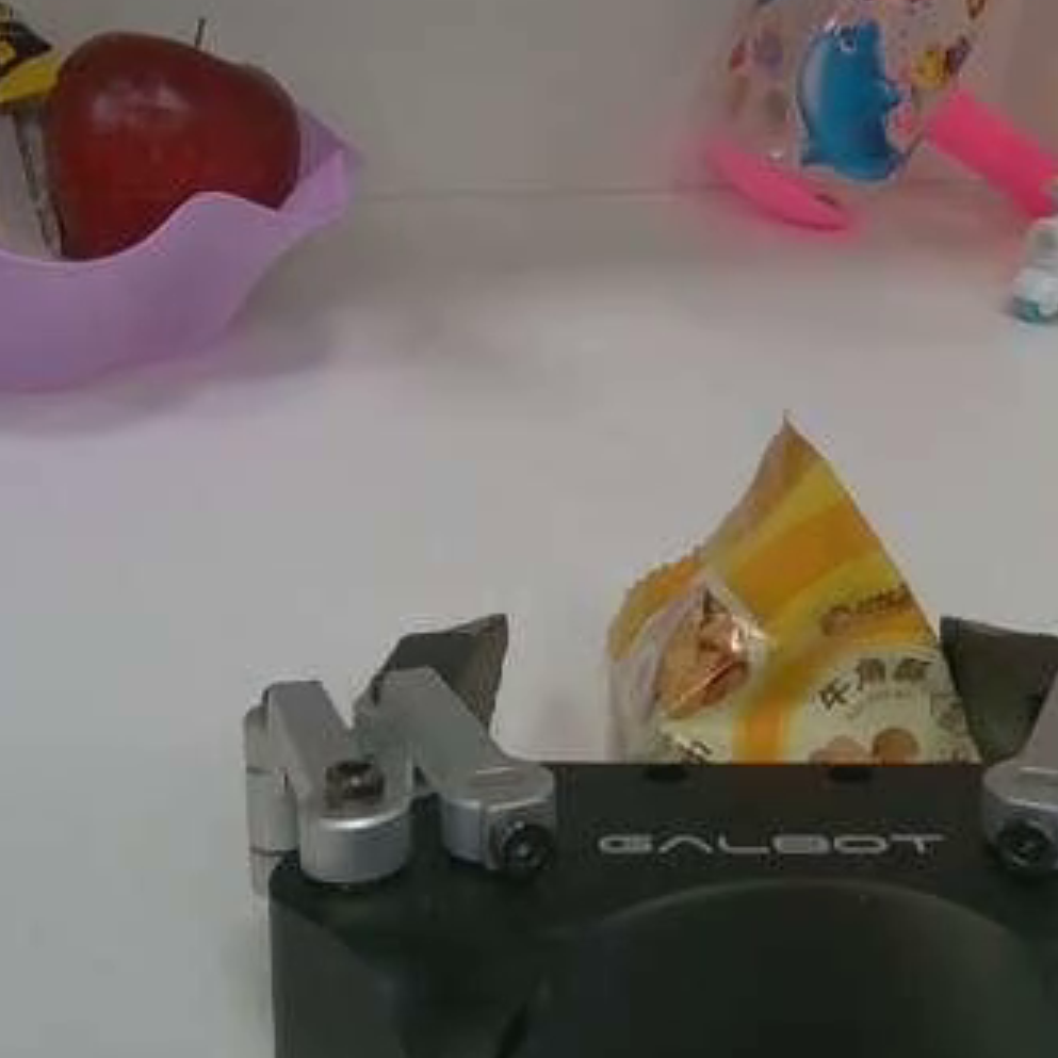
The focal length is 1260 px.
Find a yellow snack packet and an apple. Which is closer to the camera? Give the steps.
Yellow snack packet: at (778, 644), depth: about 18.3 cm
Apple: at (174, 132), depth: about 36.3 cm
Depths: 18.3 < 36.3
Closer: yellow snack packet
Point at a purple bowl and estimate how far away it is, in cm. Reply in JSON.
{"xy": [11, 295], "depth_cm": 30.0}
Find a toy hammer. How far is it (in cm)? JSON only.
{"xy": [893, 23], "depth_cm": 54.9}
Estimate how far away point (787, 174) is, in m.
0.583
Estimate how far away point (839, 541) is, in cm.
18.3
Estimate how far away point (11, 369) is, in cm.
32.0
